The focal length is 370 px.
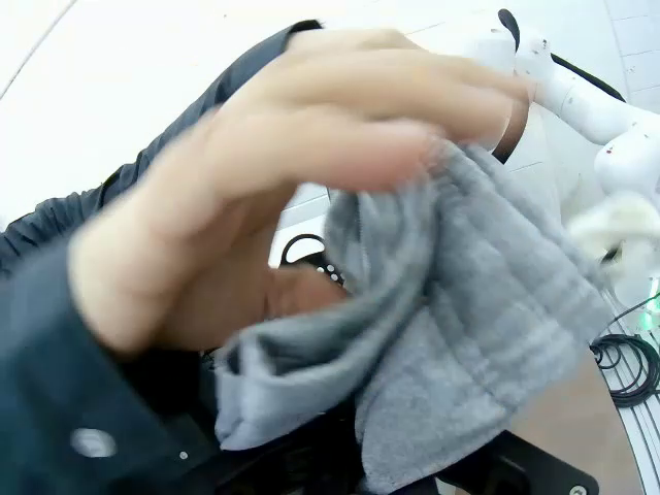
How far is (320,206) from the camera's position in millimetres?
1818

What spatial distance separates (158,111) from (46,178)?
42.85 inches

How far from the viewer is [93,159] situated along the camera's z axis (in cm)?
187.6

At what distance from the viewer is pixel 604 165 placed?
0.480 metres

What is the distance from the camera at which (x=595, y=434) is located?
1.209 feet

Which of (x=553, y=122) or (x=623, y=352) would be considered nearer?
(x=623, y=352)

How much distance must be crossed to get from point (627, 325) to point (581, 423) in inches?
14.01

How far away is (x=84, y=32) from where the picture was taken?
1.479 metres

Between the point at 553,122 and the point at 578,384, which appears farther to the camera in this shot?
the point at 553,122

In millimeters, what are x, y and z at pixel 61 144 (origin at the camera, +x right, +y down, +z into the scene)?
(-1674, -672, 1844)

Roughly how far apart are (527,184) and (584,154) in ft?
1.123

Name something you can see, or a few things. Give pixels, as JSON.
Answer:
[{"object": "bunched grey cloth", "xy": [485, 341]}]

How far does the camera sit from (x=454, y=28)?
1.388 m

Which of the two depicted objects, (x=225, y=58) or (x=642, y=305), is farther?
(x=225, y=58)

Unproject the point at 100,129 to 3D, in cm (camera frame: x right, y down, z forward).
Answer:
(-130.5, -70.2, 177.7)

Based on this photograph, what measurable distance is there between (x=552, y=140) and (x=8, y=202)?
3639 millimetres

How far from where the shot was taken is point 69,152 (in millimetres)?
1863

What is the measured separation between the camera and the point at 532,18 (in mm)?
1256
